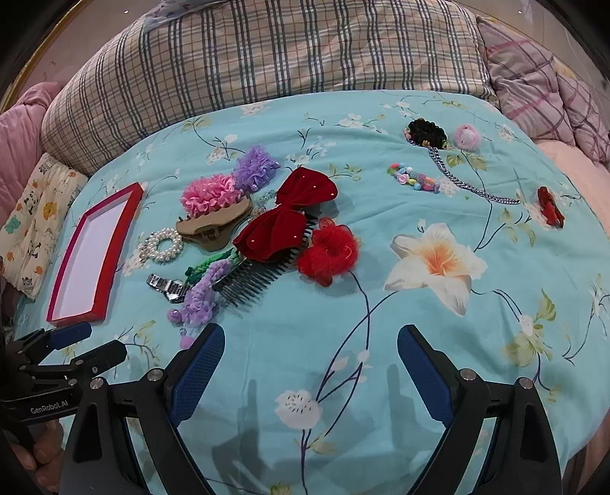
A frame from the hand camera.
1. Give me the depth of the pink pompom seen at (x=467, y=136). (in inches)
10.6 inches
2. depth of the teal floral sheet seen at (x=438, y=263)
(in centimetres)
19.1 centimetres
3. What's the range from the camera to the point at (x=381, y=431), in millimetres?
120 millimetres
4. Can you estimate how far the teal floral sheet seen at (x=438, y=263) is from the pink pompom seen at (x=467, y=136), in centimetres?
24.9 centimetres
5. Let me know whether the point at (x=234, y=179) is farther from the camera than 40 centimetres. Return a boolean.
false
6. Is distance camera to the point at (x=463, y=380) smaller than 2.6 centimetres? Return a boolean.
false
